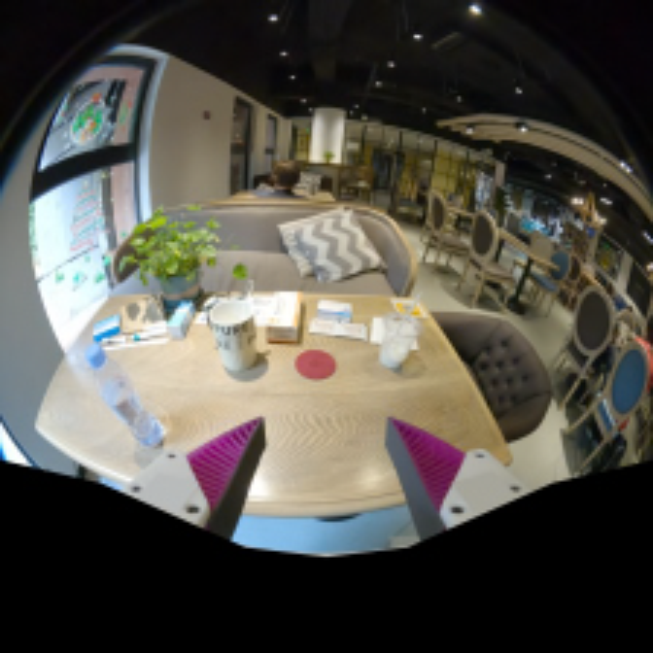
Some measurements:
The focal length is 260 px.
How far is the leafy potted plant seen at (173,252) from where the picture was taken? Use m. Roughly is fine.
It's about 0.54 metres away.
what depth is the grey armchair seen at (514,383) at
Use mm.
723 millimetres, roughly.
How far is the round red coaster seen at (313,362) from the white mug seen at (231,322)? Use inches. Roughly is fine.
It's about 8 inches.
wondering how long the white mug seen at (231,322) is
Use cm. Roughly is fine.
That's around 14 centimetres.
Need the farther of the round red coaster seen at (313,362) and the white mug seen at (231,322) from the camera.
Looks like the round red coaster.
